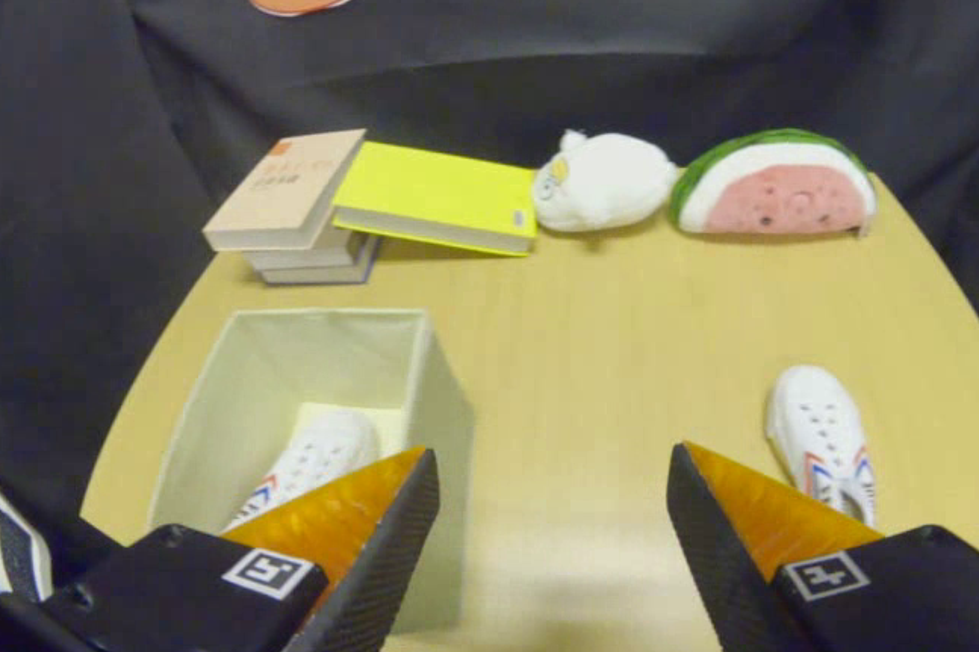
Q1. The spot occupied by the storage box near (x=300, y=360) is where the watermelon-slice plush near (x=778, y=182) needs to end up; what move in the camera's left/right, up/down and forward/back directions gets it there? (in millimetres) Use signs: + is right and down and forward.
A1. (-523, 222, -159)

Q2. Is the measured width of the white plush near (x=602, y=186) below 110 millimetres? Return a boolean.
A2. False

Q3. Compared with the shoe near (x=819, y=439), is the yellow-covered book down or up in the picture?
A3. up

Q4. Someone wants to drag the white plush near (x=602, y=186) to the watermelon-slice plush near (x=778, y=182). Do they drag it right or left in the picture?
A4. right

